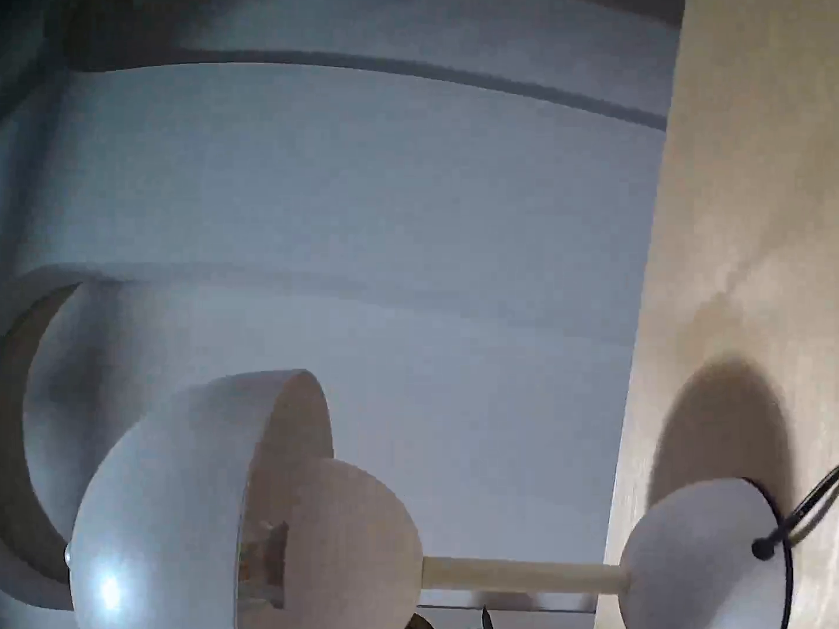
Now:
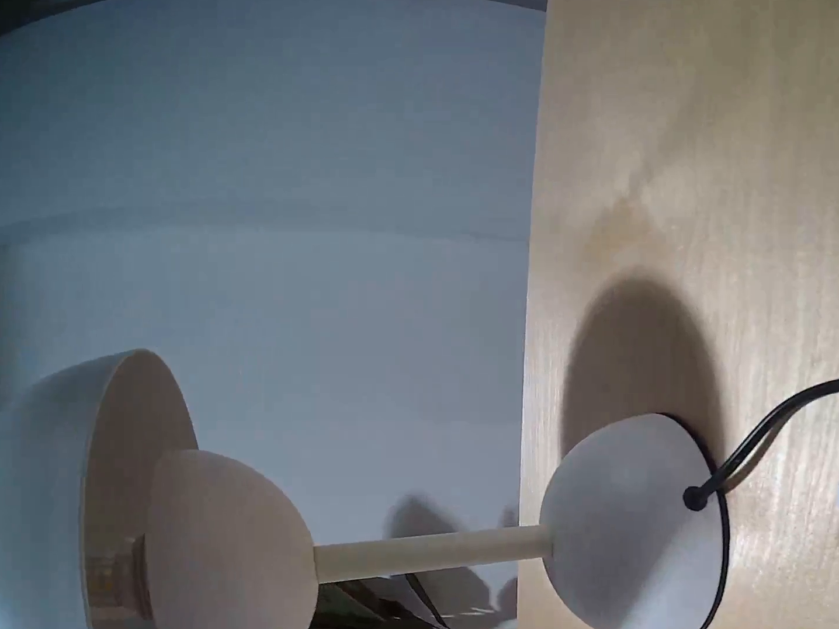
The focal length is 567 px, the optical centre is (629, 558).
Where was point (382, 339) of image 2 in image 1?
[493, 418]
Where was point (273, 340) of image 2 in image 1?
[395, 410]
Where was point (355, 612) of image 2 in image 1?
out of view
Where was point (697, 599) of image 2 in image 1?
out of view
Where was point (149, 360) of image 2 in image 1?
[309, 379]
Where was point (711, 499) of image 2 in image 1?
[777, 550]
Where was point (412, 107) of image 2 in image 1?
[539, 211]
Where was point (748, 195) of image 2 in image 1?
[824, 291]
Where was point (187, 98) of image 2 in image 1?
[334, 177]
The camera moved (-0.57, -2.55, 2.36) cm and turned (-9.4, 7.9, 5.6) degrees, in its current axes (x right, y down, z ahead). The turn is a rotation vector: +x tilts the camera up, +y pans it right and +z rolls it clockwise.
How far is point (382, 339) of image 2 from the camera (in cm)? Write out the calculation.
Same point in image 1: (493, 418)
Lens distortion: too large to triangulate
Estimated depth ~ 139.9 cm
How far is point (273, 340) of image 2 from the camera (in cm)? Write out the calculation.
Same point in image 1: (395, 410)
Lens distortion: too large to triangulate
Estimated depth ~ 128.4 cm
